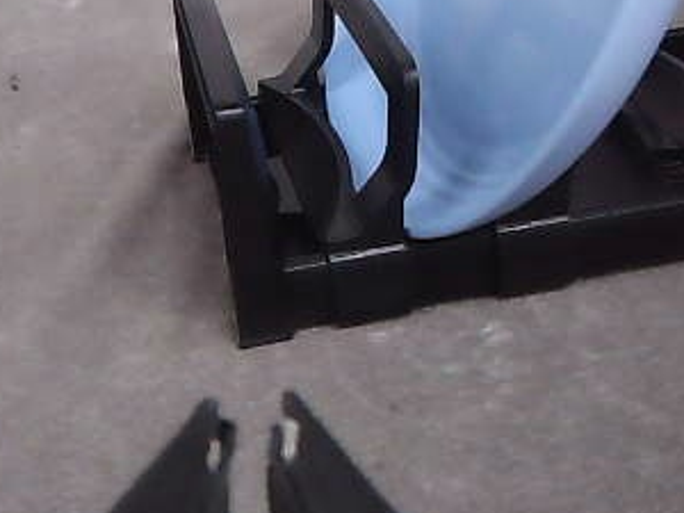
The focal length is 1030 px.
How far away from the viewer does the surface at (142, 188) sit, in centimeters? 37.4 centimeters
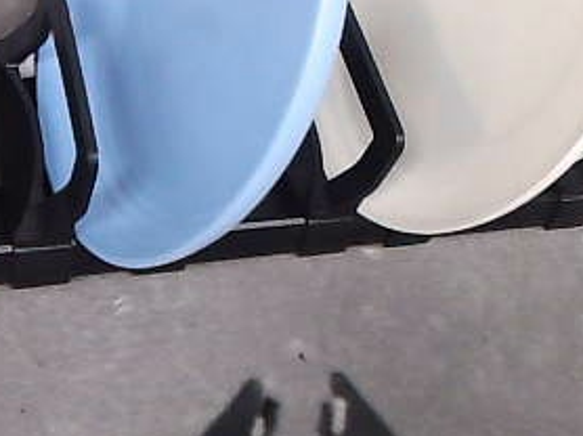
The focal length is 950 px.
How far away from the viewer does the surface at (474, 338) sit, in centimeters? 45.2 centimeters
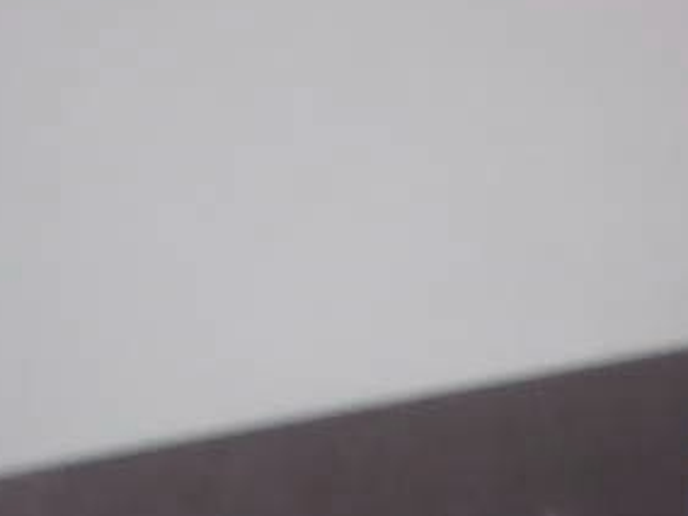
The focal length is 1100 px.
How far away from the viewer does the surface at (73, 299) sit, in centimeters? 78.2 centimeters
